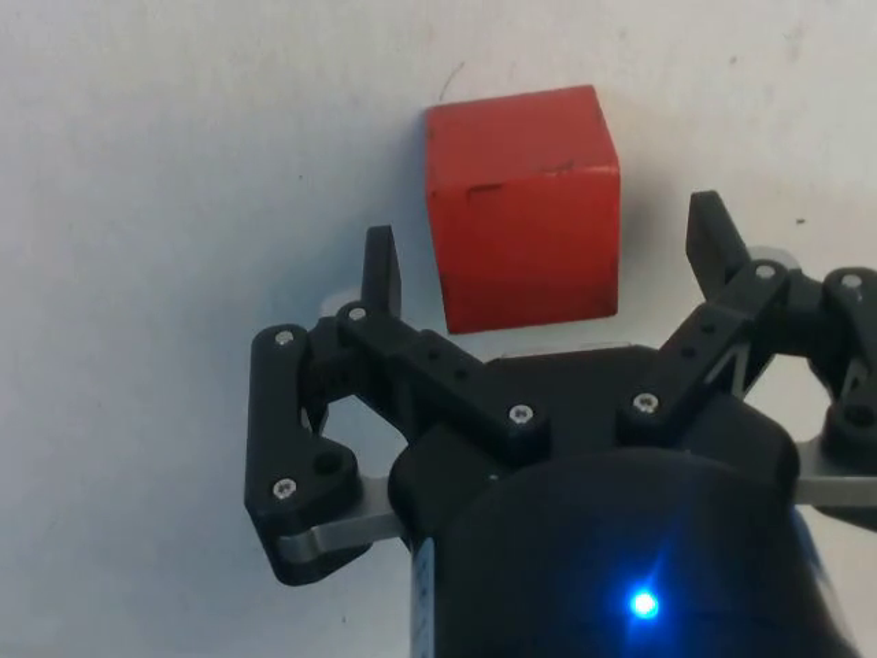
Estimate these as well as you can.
Not the length, the width: how wide is the cube at column 522, row 167, in centimeters? -> approx. 4.8 centimetres
Along its longest axis, how long is the cube at column 522, row 167, in centimeters? -> approx. 6.7 centimetres
